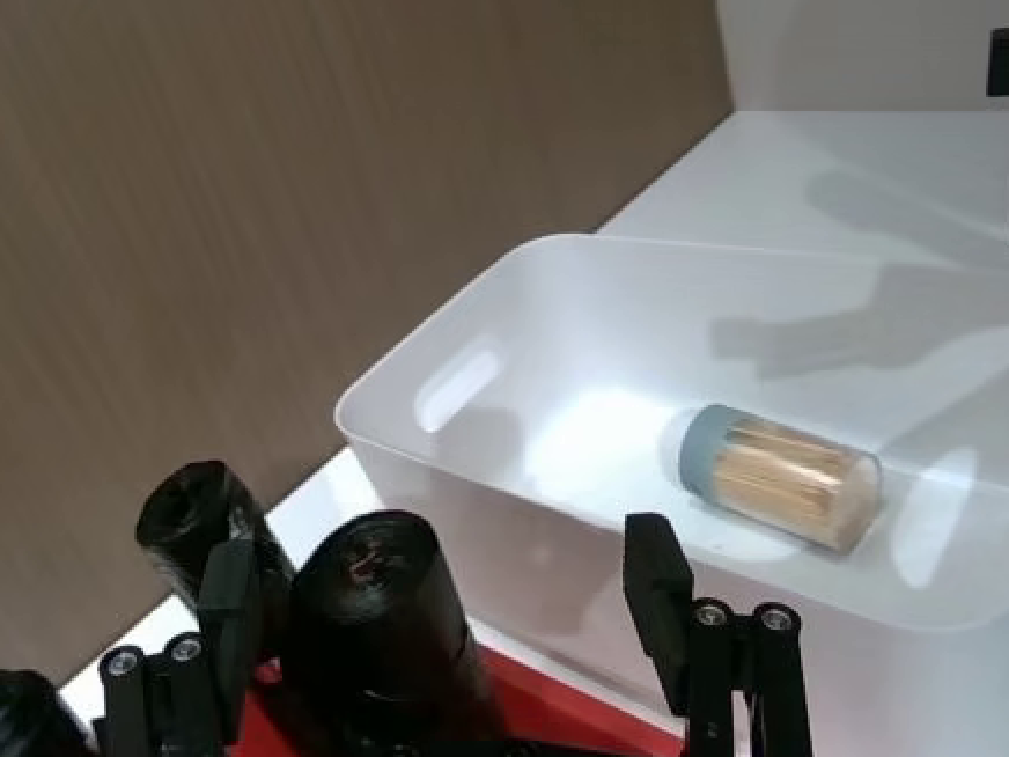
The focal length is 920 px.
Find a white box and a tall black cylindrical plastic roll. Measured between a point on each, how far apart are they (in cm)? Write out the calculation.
White box: pixel (514, 422), depth ≈ 54.4 cm
Tall black cylindrical plastic roll: pixel (380, 647), depth ≈ 27.0 cm
Difference across the image ≈ 7.6 cm
Depth difference = 54.4 - 27.0 = 27.4 cm
Total distance = √(difference across the image² + depth difference²) = √(7.6² + 27.4²) = 28.4 cm
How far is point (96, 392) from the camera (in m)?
0.51
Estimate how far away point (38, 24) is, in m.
0.47
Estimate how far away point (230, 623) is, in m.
0.17
